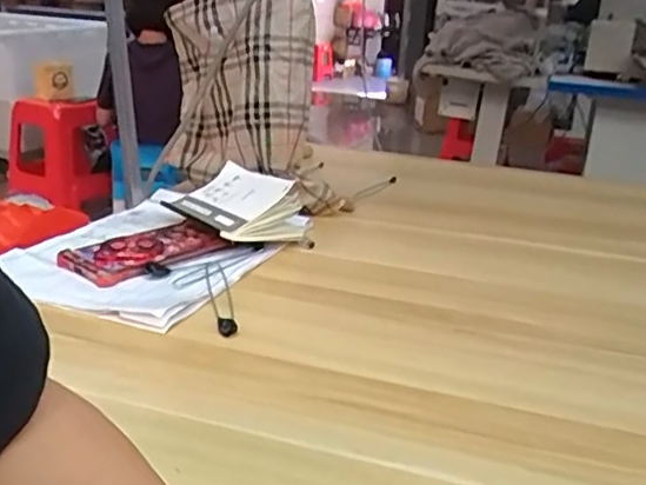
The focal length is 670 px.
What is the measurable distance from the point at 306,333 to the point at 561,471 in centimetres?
22.0

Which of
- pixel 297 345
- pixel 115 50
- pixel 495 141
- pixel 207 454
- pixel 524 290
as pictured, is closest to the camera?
pixel 207 454

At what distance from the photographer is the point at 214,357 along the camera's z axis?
1.607 ft

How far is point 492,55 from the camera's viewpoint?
7.836ft

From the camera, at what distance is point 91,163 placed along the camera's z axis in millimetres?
2772

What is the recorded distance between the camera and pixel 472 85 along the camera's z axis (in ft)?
8.357

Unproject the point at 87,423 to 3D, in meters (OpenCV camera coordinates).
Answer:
(-0.100, 0.076, 0.286)

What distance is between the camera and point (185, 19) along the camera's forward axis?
2.603ft

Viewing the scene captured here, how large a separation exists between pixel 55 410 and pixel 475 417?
0.860ft

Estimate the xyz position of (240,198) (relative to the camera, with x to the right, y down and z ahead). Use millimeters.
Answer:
(-87, -47, 717)

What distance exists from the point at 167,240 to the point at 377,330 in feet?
0.807

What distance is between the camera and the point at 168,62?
248.1cm

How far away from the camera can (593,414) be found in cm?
44.4

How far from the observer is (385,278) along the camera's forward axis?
66.0 centimetres

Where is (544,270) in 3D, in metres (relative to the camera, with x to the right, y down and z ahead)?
(0.232, 0.029, 0.708)

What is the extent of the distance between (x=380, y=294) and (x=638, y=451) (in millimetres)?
266

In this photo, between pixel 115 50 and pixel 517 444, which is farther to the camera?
pixel 115 50

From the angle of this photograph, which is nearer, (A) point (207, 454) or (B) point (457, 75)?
(A) point (207, 454)

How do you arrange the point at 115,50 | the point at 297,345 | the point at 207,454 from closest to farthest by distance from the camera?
the point at 207,454 → the point at 297,345 → the point at 115,50

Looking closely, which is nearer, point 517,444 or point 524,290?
point 517,444

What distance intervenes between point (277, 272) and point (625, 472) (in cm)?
35.7

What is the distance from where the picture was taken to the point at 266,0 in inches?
28.85

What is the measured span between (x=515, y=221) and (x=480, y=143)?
193.3 cm
